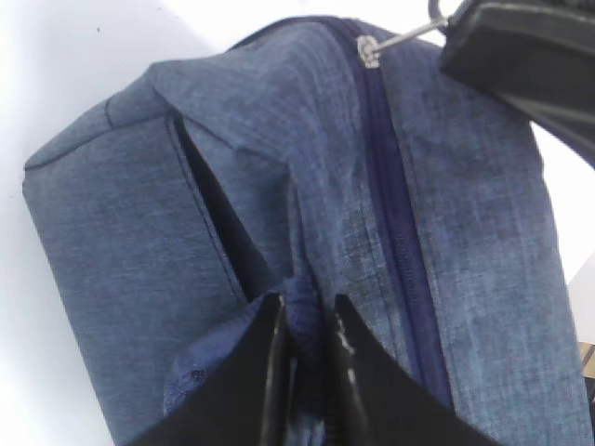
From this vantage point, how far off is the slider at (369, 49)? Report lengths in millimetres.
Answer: 133 mm
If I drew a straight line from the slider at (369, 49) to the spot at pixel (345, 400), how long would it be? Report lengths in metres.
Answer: 0.097 m
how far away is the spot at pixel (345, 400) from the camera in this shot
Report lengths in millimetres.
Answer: 79 mm
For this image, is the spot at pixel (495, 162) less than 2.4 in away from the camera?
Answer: No
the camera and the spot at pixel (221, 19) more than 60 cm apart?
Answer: No
